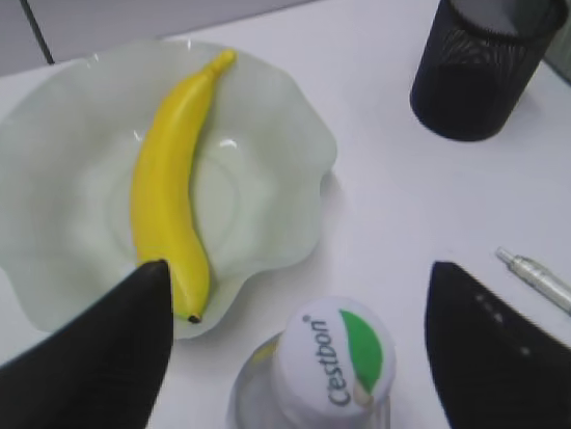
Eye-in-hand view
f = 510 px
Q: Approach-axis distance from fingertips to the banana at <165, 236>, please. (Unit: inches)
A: 6.0 in
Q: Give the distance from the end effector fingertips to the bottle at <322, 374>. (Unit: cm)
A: 2.7 cm
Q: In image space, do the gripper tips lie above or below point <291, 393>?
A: above
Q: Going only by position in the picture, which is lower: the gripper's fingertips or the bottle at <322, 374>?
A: the bottle at <322, 374>
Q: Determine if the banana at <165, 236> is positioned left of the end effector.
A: yes
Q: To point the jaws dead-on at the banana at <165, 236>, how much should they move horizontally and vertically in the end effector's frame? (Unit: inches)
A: 2.8 in to the left, then 2.8 in down
